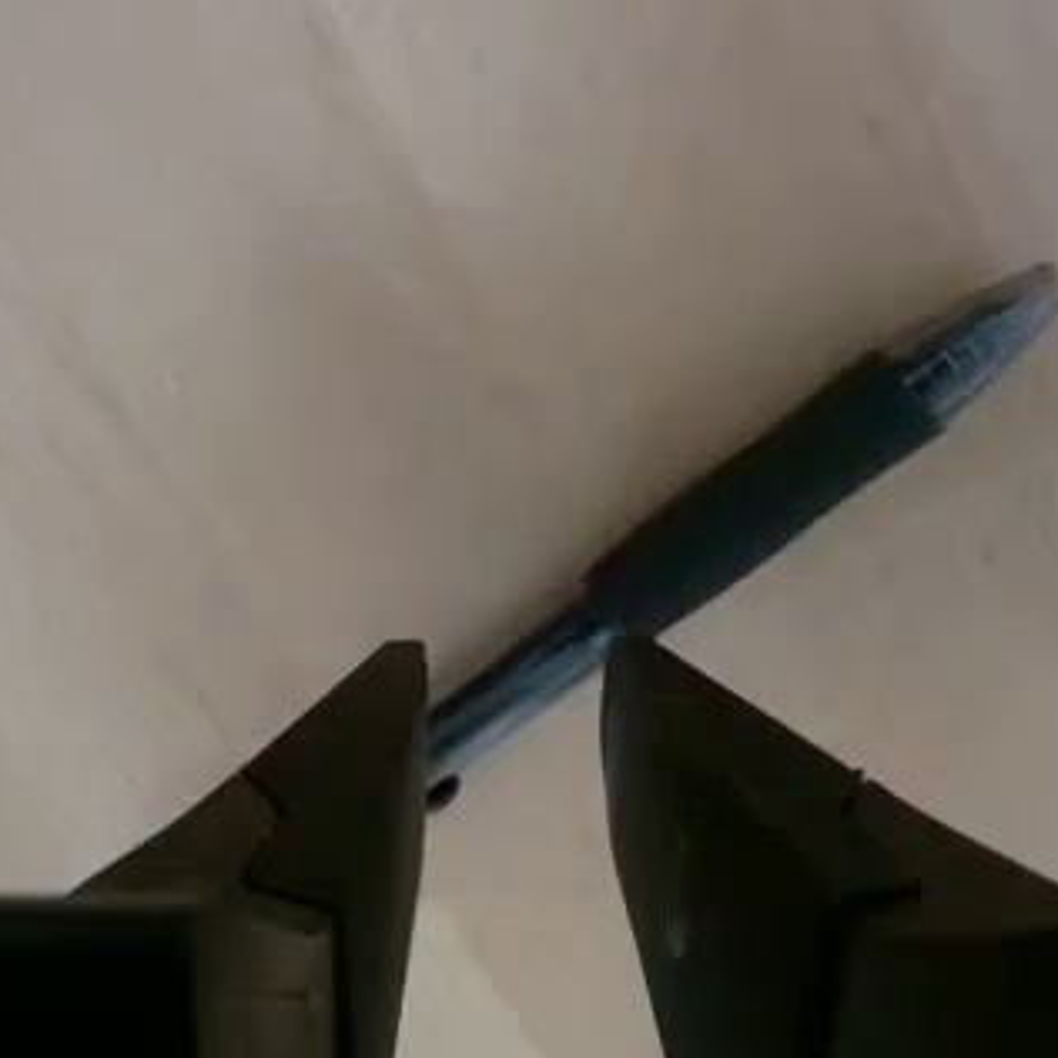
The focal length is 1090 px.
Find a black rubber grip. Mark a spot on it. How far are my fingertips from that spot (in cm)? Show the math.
Where the fingertips would meet: at (522, 689), depth ≈ 11.0 cm
Black rubber grip: at (862, 423), depth ≈ 11.0 cm
Forward = object depth - fingertip depth = 11.0 - 11.0 = 0.0 cm
Right of the fingertips ≈ 3.5 cm
Down from the fingertips ≈ -2.7 cm
Straight-line distance = sqrt(forward^2 + right^2 + down^2) = sqrt(0.0^2 + 3.5^2 + (-2.7)^2) = 4.4 cm
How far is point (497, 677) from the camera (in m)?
0.133
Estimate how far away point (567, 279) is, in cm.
11.7
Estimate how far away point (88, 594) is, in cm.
14.7
